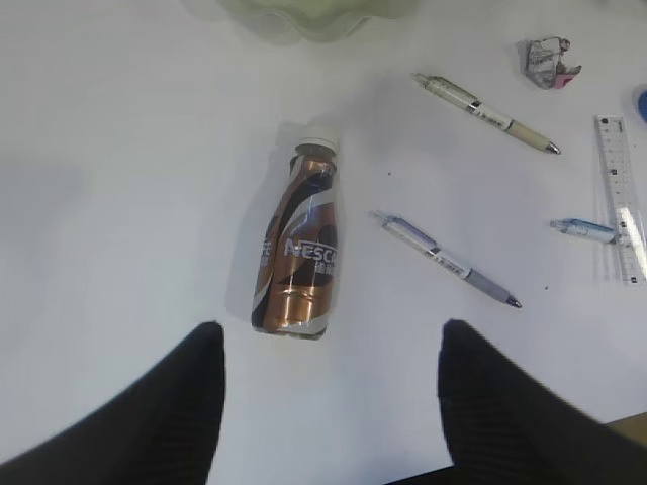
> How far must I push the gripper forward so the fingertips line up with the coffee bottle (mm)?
223
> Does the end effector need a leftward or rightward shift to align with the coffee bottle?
left
